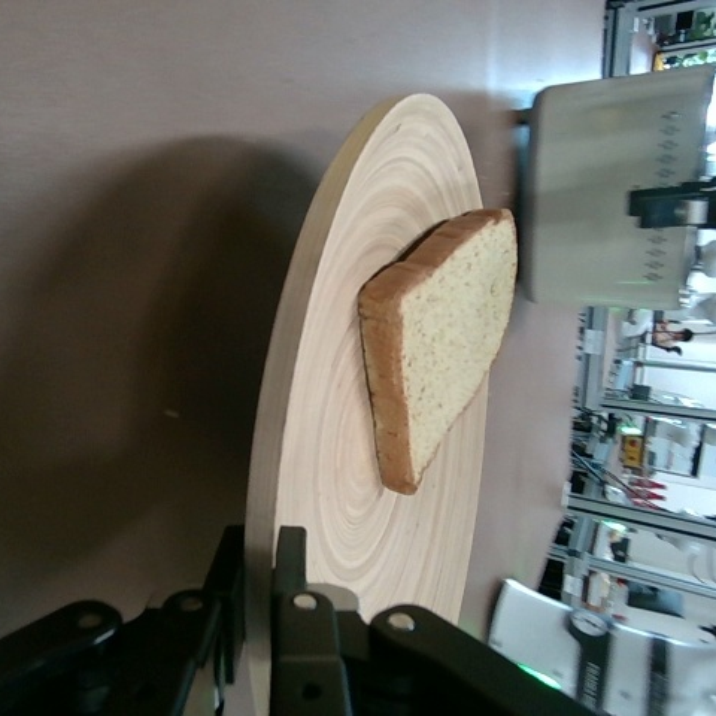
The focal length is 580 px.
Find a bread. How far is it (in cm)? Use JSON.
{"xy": [445, 345], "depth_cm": 28.0}
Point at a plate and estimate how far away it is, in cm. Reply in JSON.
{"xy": [324, 373], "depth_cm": 21.4}
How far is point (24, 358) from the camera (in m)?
0.168
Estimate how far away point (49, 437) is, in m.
0.178
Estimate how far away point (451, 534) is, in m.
0.363
